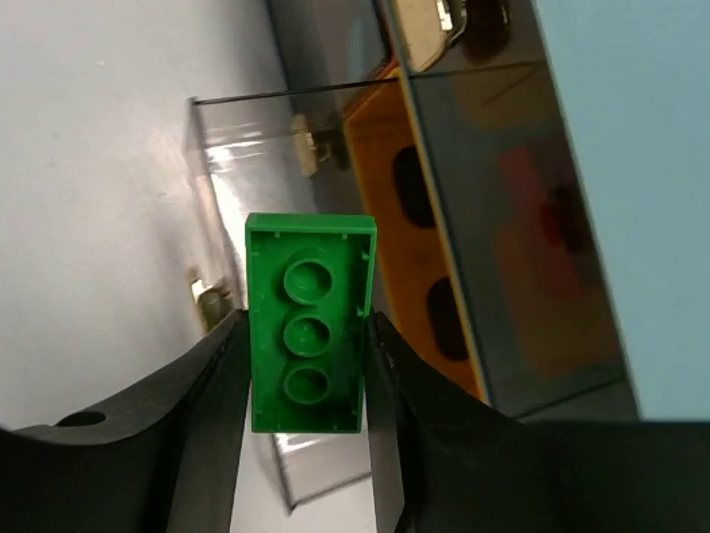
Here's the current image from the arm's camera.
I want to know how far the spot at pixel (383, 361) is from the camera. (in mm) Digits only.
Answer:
107
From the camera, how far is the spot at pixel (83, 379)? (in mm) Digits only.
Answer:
306
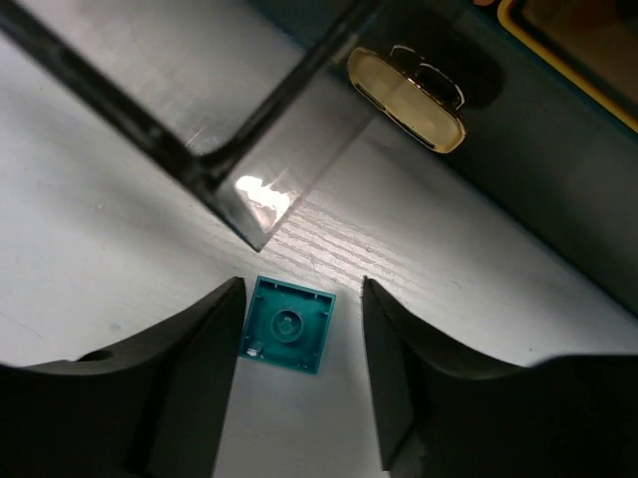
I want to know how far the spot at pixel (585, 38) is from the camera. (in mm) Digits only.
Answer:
96
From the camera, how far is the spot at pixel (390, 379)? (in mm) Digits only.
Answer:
97
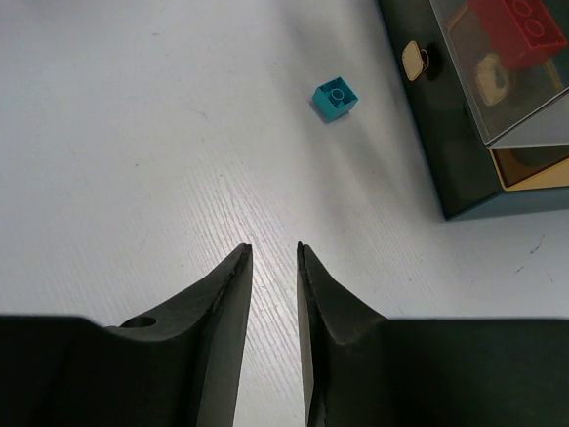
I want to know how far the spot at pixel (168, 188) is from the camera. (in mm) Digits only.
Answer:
328
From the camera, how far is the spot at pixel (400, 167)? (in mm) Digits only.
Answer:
394
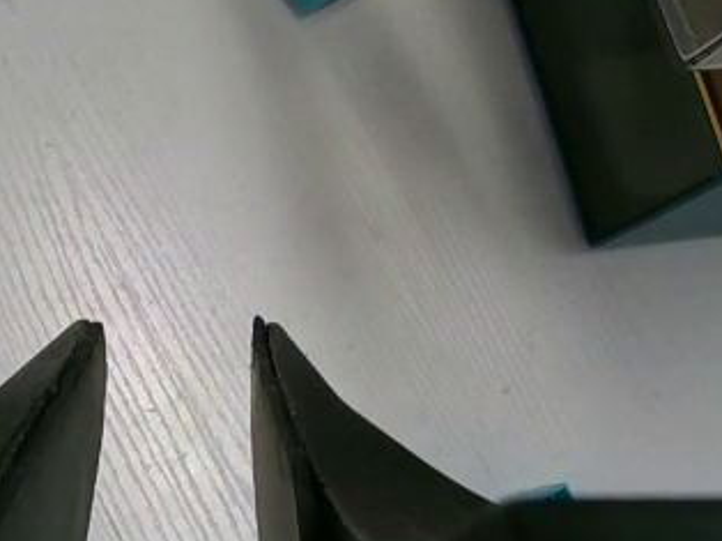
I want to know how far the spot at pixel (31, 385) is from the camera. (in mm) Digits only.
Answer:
108
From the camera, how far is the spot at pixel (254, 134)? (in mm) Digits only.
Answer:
356
